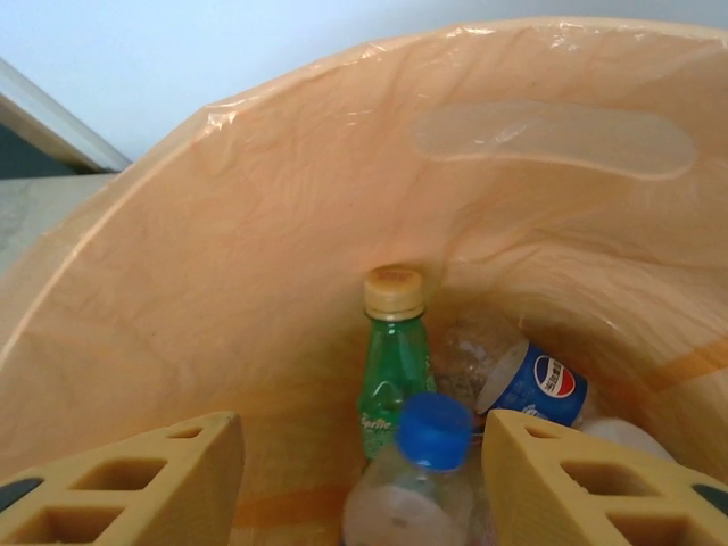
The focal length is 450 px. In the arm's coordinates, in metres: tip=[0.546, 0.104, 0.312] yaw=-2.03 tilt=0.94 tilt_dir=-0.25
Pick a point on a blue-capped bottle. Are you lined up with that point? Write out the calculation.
Blue-capped bottle: at (415, 501)
Going straight down, the gripper lands at: (429, 455)
Offset right in the picture ≈ -0.009 m
Offset up in the picture ≈ -0.017 m
Picture right, in the arm's axes = (cos(yaw), sin(yaw)) = (cos(-2.03), sin(-2.03)) = (-0.443, -0.896)
Picture up, in the arm's axes = (-sin(yaw), cos(yaw)) = (0.896, -0.443)
Move = offset right · picture right + offset up · picture up = -0.009 · (-0.443, -0.896) + (-0.017) · (0.896, -0.443) = (-0.011, 0.016) m
New position = tip + move = (0.546, 0.104) + (-0.011, 0.016) = (0.535, 0.120) m
Distance to move = √((-0.011)² + 0.016²) = 0.019 m
Lined up (within 0.02 m)? 0.019 < 0.02, so yes
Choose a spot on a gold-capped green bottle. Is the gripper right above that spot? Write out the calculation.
Gold-capped green bottle: at (393, 364)
Going straight down, the gripper lands at: (429, 455)
Offset right in the picture ≈ -0.021 m
Offset up in the picture ≈ 0.045 m
Picture right, in the arm's axes = (cos(yaw), sin(yaw)) = (cos(-2.03), sin(-2.03)) = (-0.443, -0.896)
Picture up, in the arm's axes = (-sin(yaw), cos(yaw)) = (0.896, -0.443)
Move = offset right · picture right + offset up · picture up = -0.021 · (-0.443, -0.896) + 0.045 · (0.896, -0.443) = (0.050, -0.001) m
New position = tip + move = (0.546, 0.104) + (0.050, -0.001) = (0.596, 0.103) m
Distance to move = √(0.050² + (-0.001)²) = 0.050 m
Lined up (within 0.02 m)? 0.050 ≥ 0.02, so no
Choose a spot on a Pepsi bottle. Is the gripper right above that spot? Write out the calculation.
Pepsi bottle: at (535, 386)
Going straight down, the gripper lands at: (429, 455)
Offset right in the picture ≈ 0.050 m
Offset up in the picture ≈ 0.043 m
Picture right, in the arm's axes = (cos(yaw), sin(yaw)) = (cos(-2.03), sin(-2.03)) = (-0.443, -0.896)
Picture up, in the arm's axes = (-sin(yaw), cos(yaw)) = (0.896, -0.443)
Move = offset right · picture right + offset up · picture up = 0.050 · (-0.443, -0.896) + 0.043 · (0.896, -0.443) = (0.016, -0.064) m
New position = tip + move = (0.546, 0.104) + (0.016, -0.064) = (0.562, 0.040) m
Distance to move = √(0.016² + (-0.064)²) = 0.066 m
Lined up (within 0.02 m)? 0.066 ≥ 0.02, so no
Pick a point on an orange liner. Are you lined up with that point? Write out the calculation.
Orange liner: at (229, 251)
Going straight down, the gripper lands at: (429, 455)
Offset right in the picture ≈ -0.067 m
Offset up in the picture ≈ 0.073 m
Picture right, in the arm's axes = (cos(yaw), sin(yaw)) = (cos(-2.03), sin(-2.03)) = (-0.443, -0.896)
Picture up, in the arm's axes = (-sin(yaw), cos(yaw)) = (0.896, -0.443)
Move = offset right · picture right + offset up · picture up = -0.067 · (-0.443, -0.896) + 0.073 · (0.896, -0.443) = (0.095, 0.028) m
New position = tip + move = (0.546, 0.104) + (0.095, 0.028) = (0.641, 0.132) m
Distance to move = √(0.095² + 0.028²) = 0.099 m
Lined up (within 0.02 m)? 0.099 ≥ 0.02, so no
